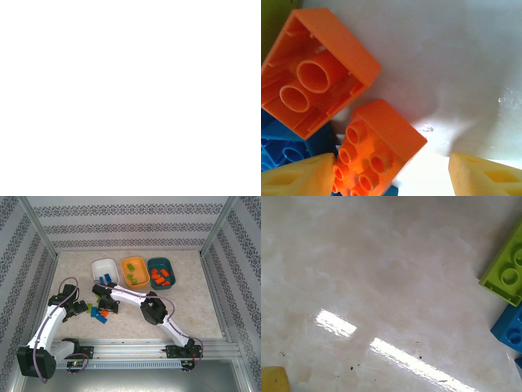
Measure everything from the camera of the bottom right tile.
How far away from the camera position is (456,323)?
0.639 ft

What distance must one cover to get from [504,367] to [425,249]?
11.7cm

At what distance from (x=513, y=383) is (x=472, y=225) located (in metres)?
0.134

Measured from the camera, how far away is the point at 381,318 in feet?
0.648

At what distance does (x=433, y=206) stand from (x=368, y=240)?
0.173 ft

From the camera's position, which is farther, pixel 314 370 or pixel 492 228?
pixel 314 370

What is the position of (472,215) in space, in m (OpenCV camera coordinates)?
(0.059, -0.057, 0.177)

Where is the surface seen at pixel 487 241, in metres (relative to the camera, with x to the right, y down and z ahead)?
(0.071, -0.038, 0.180)

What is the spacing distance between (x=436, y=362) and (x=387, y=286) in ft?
0.242

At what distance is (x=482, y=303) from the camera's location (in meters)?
0.190

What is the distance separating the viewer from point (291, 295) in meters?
0.198

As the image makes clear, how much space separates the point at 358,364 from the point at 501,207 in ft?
0.532

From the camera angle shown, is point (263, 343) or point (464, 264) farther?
point (263, 343)

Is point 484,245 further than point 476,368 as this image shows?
No

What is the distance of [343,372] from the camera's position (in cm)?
20.9

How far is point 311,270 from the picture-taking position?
7.59 inches

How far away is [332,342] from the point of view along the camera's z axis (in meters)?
0.204

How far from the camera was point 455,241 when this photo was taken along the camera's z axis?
18.2 cm

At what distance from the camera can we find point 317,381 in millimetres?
212

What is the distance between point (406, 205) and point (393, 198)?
0.034 feet

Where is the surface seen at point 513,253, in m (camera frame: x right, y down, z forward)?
(0.085, -0.028, 0.168)
